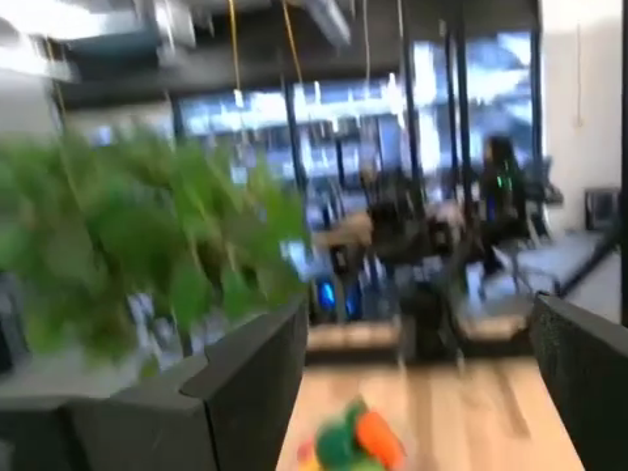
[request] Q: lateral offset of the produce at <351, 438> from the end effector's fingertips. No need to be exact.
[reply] Left by 0.04 m.
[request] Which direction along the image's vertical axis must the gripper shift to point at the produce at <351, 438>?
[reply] Down.
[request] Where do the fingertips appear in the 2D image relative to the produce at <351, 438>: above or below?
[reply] Above.
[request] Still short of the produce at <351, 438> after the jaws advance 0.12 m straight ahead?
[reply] Yes.
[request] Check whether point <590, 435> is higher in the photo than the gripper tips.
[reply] No.
